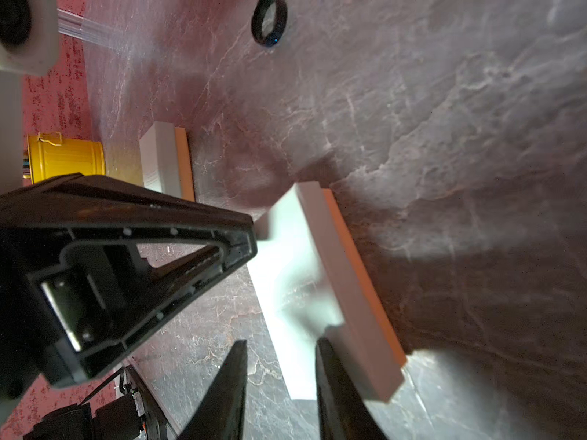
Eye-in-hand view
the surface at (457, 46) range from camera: 3 in
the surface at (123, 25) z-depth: 13 in
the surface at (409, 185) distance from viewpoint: 4 in
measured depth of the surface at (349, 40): 4 in
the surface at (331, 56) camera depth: 5 in
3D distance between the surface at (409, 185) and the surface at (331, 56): 3 in
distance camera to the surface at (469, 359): 4 in
